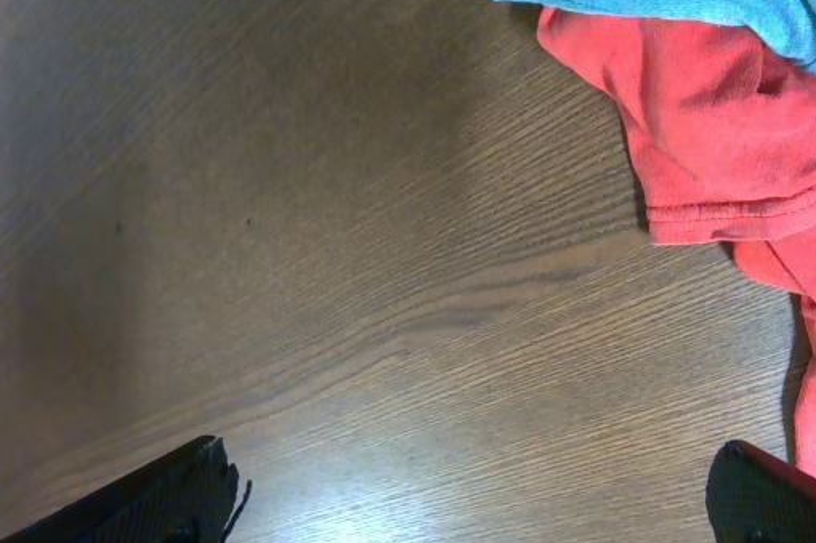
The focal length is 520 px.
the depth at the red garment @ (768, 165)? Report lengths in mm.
About 176 millimeters.

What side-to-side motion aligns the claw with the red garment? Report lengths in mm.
101 millimeters right.

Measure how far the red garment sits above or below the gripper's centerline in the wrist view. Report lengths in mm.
32 millimeters up.

